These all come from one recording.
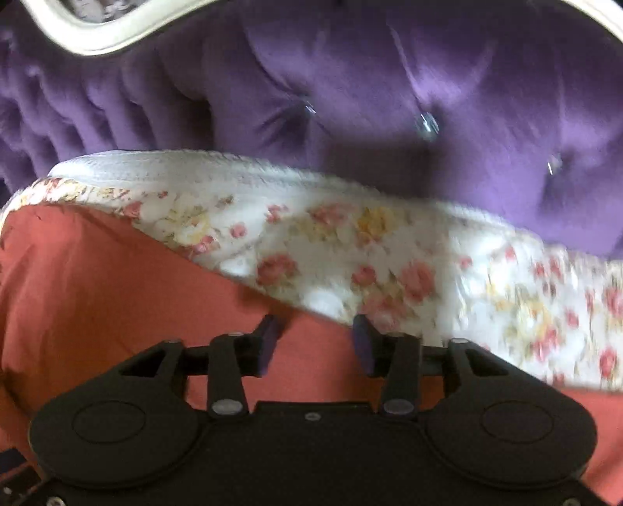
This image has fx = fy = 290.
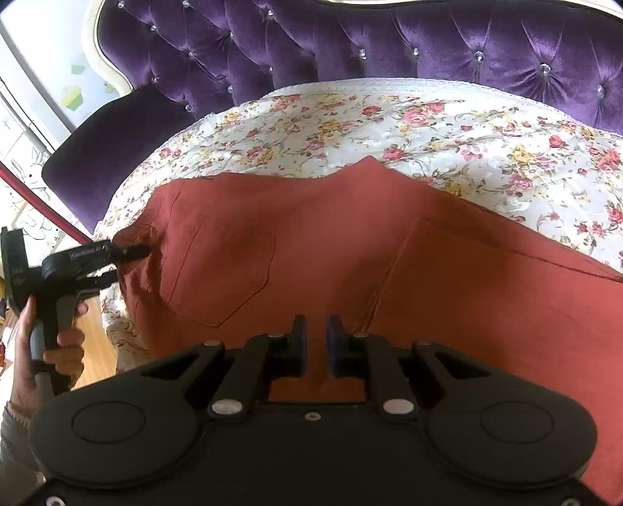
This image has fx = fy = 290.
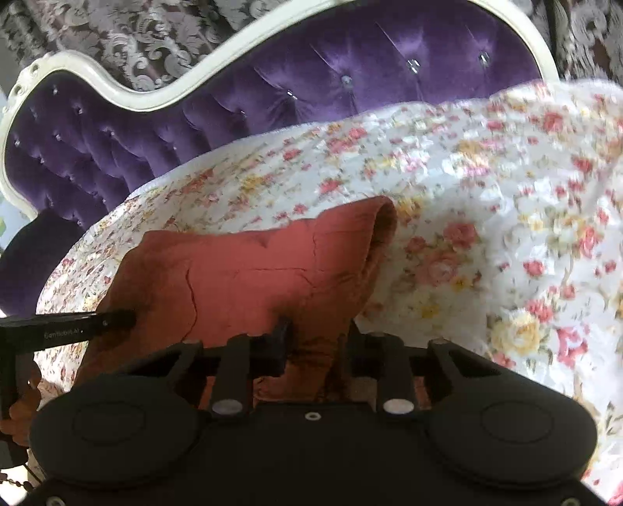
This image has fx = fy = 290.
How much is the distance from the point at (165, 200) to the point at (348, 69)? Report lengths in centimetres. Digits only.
38.0
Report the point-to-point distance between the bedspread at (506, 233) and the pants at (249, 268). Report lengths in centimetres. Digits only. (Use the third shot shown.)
18.0
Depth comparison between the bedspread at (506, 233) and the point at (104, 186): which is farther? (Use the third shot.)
point at (104, 186)
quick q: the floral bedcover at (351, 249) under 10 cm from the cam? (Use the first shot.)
No.
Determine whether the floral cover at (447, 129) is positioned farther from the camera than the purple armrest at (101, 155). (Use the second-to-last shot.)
No.
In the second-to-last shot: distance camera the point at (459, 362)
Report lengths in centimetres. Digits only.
7.3
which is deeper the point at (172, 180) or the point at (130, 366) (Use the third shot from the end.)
point at (172, 180)
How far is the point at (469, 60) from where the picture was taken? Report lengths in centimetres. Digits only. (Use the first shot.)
12.3
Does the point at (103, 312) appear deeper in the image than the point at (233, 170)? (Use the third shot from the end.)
No.
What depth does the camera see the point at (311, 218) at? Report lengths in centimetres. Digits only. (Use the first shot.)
20.1
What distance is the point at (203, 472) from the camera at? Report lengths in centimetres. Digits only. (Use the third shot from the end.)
3.7
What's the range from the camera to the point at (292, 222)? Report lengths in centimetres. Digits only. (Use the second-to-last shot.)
26.1
